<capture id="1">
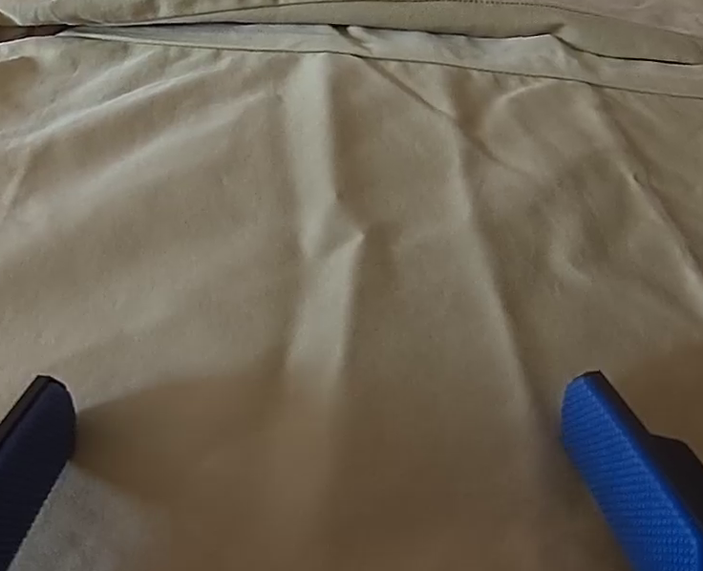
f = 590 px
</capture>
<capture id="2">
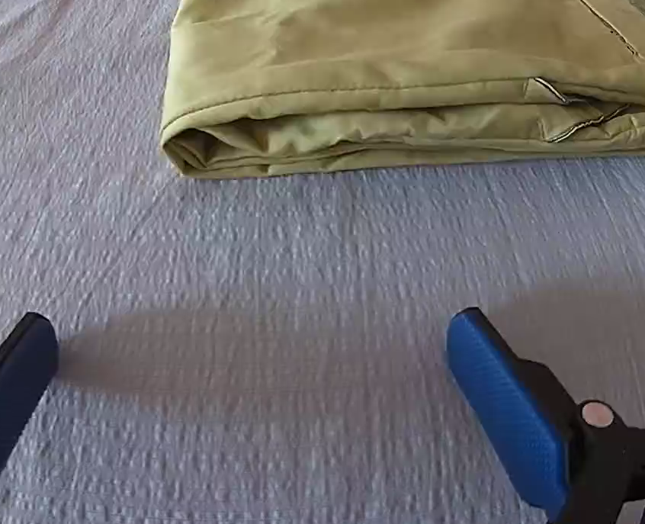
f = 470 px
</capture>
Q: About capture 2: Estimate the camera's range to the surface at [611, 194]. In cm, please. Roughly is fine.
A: 16
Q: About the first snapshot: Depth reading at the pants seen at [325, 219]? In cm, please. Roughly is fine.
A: 15
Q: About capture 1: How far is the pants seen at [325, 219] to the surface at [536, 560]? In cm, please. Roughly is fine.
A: 10
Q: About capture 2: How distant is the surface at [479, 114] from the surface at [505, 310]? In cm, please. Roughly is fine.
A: 6
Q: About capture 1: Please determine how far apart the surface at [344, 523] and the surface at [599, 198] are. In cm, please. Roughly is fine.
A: 12
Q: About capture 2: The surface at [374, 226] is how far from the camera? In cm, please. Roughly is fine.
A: 14
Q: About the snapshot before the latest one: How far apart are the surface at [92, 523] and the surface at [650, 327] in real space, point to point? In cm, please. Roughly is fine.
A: 13
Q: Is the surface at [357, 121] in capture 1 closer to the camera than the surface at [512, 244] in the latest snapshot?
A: no
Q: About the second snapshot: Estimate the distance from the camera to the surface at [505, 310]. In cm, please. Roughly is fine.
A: 13
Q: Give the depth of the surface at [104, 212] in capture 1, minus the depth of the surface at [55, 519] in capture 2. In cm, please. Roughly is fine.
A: 7
